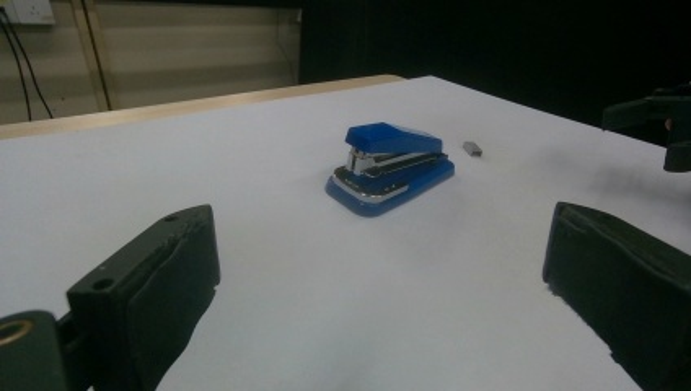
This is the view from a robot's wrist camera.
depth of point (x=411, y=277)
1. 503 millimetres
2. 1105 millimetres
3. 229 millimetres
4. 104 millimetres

3

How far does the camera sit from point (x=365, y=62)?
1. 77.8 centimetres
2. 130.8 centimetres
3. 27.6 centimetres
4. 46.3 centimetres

2

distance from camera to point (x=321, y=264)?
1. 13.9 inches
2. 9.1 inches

2

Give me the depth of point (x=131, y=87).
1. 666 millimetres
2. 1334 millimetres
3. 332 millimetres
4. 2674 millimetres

2

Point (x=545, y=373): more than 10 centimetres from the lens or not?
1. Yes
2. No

1

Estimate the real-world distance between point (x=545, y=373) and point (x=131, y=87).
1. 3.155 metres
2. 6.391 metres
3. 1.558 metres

3

